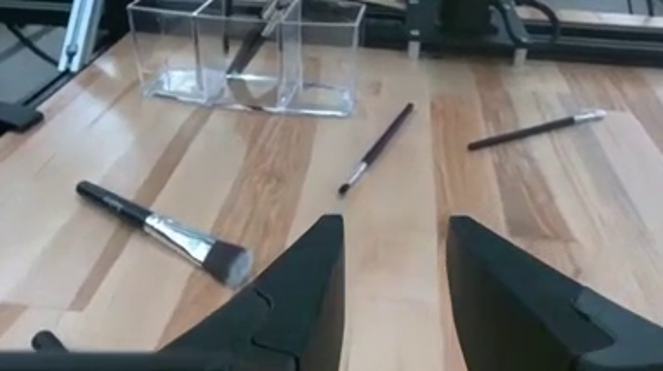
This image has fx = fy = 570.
Would it be wrong to say the makeup brush @ (x=214, y=255) is in the left half of the picture? No.
Cropping away the half of the image without the makeup brush @ (x=214, y=255), which half would be kept, right or left? Left.
